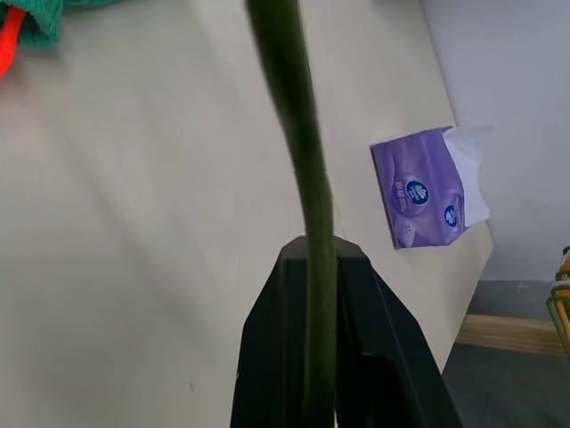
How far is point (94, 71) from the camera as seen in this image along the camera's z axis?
0.171 metres

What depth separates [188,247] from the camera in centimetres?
19.9

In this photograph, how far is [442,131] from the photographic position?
36.4 cm

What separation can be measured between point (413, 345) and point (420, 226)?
325 millimetres

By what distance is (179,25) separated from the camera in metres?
0.212

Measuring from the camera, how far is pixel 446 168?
1.164 feet

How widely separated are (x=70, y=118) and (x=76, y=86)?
0.054 ft

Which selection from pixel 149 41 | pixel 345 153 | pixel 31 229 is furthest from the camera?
pixel 345 153

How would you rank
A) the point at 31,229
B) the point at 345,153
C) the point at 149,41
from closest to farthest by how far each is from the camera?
the point at 31,229, the point at 149,41, the point at 345,153

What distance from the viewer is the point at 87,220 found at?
160 millimetres

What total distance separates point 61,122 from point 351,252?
14.8 cm

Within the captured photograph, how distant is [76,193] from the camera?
15.8 cm

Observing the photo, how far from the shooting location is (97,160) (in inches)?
6.58

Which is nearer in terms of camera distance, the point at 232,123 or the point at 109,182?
the point at 109,182

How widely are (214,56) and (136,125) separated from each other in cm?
8.0

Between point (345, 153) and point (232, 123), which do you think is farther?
point (345, 153)

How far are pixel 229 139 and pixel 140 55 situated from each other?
70 millimetres

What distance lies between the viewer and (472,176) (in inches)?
15.39

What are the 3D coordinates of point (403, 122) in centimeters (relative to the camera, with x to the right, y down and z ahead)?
(15.3, -11.8, 45.0)

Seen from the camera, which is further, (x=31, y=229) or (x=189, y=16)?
(x=189, y=16)

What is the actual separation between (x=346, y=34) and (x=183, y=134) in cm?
25.2

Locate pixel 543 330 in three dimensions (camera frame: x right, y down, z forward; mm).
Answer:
(334, 149, 450)

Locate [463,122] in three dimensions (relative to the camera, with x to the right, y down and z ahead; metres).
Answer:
(0.295, -0.151, 0.574)
